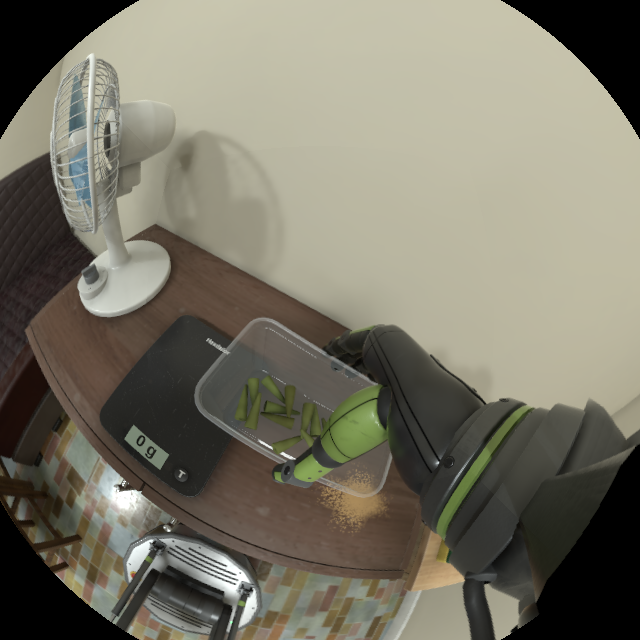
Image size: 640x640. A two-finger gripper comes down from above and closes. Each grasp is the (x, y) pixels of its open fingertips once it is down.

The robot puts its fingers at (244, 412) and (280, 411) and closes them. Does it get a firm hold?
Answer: No

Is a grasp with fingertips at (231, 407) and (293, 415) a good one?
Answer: Yes

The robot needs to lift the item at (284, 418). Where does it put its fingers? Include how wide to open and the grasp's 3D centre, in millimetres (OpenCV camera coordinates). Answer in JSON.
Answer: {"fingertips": [[232, 393], [298, 425]], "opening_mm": 88, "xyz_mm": [-65, 107, 244]}

